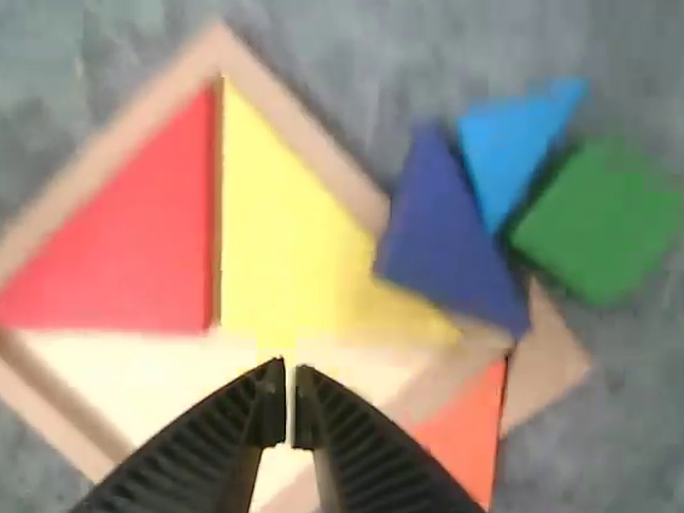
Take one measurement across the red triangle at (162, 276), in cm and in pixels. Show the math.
Actual size ≈ 4.8 cm
Edges: (88, 203), (210, 323)
Size in pixels = √((210 − 88)² + (323 − 203)²) = 171 px
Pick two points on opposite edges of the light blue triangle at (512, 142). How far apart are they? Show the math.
Actual size ≈ 2.3 cm
Edges: (466, 114), (543, 161)
Size in pixels = √((543 − 466)² + (161 − 114)²) = 90 px
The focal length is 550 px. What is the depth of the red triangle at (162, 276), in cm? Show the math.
Depth = focal length × actual size ÷ size in pixels = 550 × 4.8 ÷ 171 = 15.4 cm
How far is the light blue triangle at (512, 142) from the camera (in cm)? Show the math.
Depth = focal length × actual size ÷ size in pixels = 550 × 2.3 ÷ 90 = 14.1 cm
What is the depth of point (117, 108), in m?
0.156
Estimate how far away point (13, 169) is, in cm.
16.2
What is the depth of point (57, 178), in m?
0.161
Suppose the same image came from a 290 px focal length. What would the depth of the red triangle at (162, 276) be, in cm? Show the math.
Depth = focal length × actual size ÷ size in pixels = 290 × 4.8 ÷ 171 = 8.1 cm
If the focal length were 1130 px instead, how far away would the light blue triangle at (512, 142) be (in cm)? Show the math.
Depth = focal length × actual size ÷ size in pixels = 1130 × 2.3 ÷ 90 = 28.9 cm
